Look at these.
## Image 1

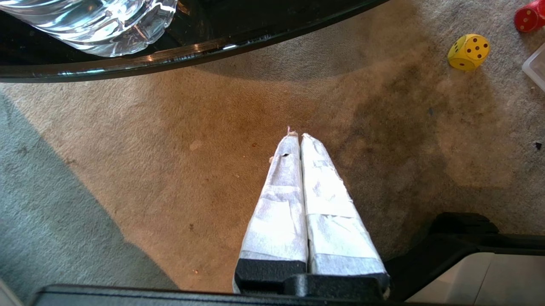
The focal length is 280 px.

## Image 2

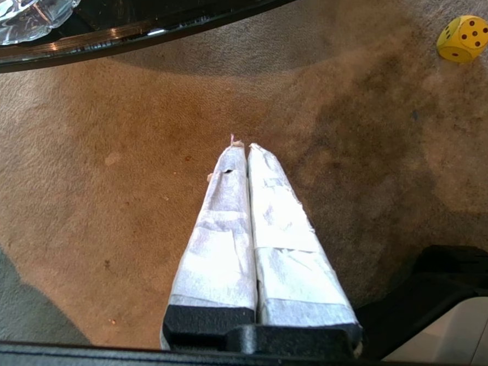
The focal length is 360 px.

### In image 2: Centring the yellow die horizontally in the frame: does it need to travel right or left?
left

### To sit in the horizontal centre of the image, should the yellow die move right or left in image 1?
left

